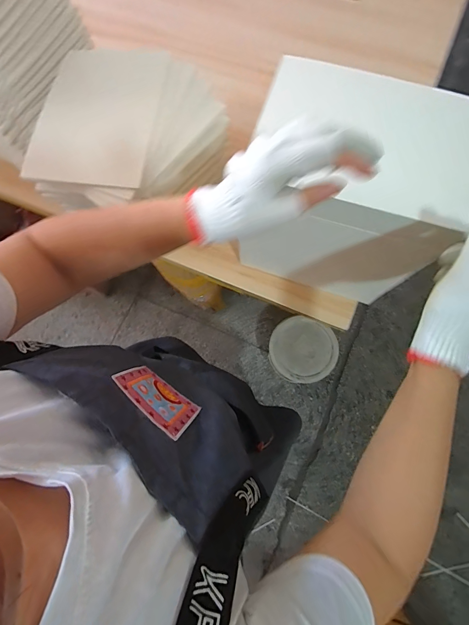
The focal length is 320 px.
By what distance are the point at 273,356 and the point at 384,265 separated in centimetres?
75.3

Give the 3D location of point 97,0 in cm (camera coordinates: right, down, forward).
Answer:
(-35.9, -81.6, 83.2)

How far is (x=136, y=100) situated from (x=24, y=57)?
9.62 inches

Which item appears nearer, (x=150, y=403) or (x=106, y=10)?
(x=150, y=403)

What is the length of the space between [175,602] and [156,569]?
1.9 cm

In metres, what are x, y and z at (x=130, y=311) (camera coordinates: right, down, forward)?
(-0.477, -0.005, 1.452)

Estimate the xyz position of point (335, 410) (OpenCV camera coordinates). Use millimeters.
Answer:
(411, 401, 1296)

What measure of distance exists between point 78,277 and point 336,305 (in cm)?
46.1

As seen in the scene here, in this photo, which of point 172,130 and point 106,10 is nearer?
point 172,130

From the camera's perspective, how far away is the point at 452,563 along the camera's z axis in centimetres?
117.8

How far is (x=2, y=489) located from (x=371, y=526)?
30.0cm

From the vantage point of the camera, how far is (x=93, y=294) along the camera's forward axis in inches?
57.01

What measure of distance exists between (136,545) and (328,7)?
109.6cm

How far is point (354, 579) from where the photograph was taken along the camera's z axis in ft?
0.789

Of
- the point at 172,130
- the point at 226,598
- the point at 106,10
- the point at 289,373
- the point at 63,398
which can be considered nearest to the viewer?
the point at 226,598

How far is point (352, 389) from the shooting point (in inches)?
53.14

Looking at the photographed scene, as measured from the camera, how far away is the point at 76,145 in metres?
0.486

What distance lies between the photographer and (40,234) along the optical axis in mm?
324

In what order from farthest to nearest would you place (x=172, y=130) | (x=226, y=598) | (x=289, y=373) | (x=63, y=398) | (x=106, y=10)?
(x=289, y=373) > (x=106, y=10) > (x=172, y=130) > (x=63, y=398) > (x=226, y=598)

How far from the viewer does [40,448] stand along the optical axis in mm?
205

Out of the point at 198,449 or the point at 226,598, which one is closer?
the point at 226,598

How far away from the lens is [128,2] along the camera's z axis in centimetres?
83.0

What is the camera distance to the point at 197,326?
1.433 metres
